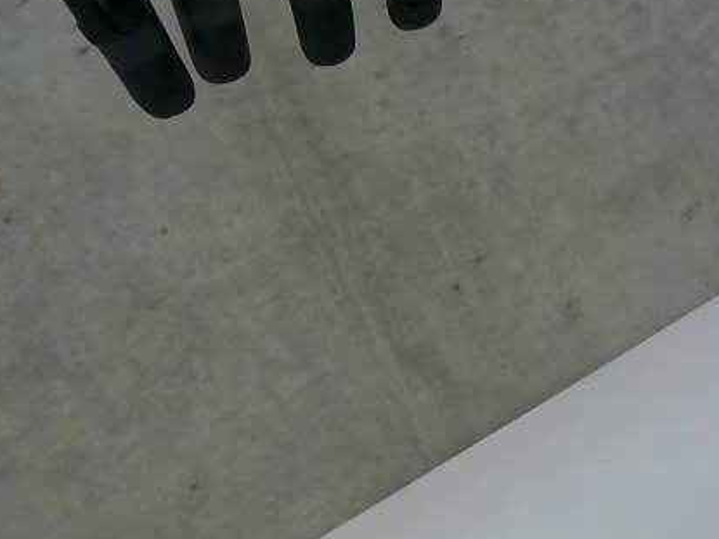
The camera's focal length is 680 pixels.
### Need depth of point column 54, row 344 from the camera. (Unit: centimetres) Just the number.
60.2

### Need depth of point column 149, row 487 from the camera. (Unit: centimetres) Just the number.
61.1

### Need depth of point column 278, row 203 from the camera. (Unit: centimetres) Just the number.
65.9

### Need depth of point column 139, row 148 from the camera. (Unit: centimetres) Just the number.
63.1

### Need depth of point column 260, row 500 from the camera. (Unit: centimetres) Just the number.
63.4

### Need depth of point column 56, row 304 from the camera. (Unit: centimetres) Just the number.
60.5

